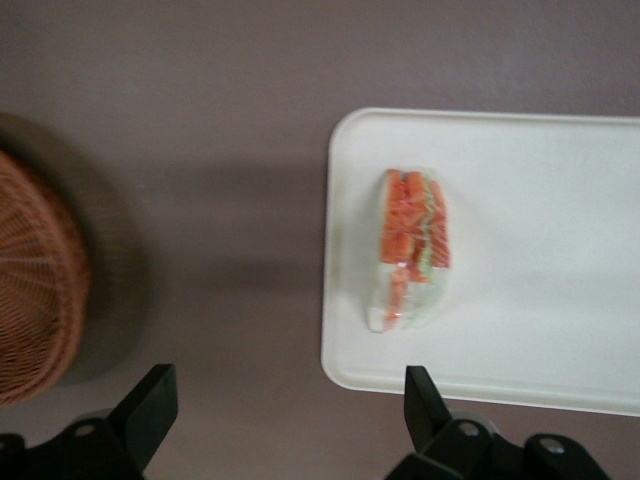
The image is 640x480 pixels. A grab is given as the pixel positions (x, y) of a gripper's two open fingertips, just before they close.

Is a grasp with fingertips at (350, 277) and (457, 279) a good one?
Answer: Yes

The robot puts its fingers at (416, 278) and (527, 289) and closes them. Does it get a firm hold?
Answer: No

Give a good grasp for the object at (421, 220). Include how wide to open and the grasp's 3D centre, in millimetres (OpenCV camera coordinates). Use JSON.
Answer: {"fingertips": [[363, 252], [463, 261]], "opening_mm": 72, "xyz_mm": [65, 8, 280]}

